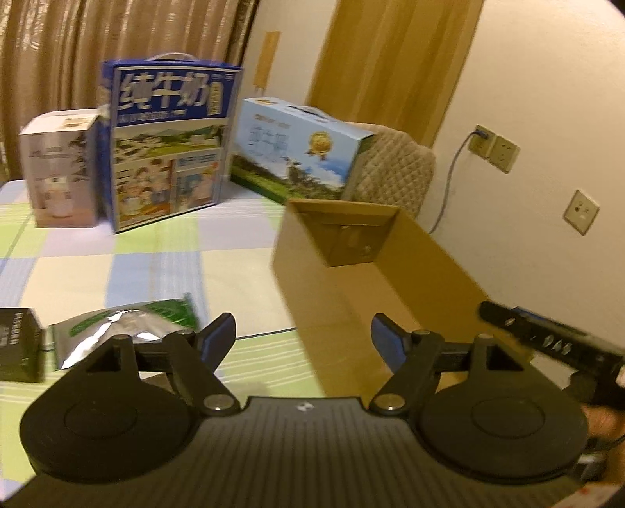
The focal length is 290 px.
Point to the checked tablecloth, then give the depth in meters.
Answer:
[156, 266], 0.397 meters

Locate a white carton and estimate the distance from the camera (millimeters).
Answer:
(59,176), 327 millimeters

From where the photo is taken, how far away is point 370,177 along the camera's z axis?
79.4 cm

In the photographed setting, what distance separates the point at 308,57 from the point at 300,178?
349 mm

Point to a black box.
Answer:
[15,343]

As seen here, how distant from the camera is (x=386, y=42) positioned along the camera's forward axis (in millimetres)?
600

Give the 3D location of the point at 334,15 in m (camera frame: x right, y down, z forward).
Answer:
(0.068, -0.544, 0.518)

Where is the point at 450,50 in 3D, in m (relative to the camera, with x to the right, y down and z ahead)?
(0.452, -0.613, 0.669)

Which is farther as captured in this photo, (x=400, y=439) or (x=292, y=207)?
(x=292, y=207)

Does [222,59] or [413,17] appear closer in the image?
[413,17]

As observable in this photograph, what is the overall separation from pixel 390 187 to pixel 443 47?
1.617ft

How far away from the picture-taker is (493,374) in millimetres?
61

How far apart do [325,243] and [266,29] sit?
953 mm

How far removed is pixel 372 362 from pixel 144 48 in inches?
58.45

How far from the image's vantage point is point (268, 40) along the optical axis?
2.715 ft

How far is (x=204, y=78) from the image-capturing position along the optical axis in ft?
1.24

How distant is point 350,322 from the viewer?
25.5cm

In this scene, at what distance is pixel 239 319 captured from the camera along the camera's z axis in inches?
14.59

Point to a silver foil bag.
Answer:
[117,328]

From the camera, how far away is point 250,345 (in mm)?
343

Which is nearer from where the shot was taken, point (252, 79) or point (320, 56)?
point (320, 56)
